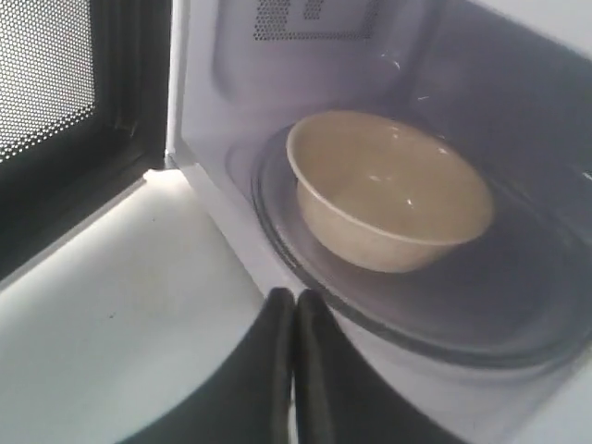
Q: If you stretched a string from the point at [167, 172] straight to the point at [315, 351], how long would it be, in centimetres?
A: 31.4 cm
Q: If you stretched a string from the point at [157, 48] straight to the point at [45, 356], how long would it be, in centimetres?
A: 20.3 cm
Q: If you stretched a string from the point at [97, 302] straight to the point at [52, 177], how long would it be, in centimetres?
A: 10.4 cm
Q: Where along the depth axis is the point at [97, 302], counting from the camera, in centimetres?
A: 26.2 cm
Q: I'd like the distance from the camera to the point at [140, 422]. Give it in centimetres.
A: 21.7 cm
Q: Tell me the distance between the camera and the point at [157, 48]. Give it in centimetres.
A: 31.5 cm
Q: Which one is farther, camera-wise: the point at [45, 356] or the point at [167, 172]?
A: the point at [167, 172]
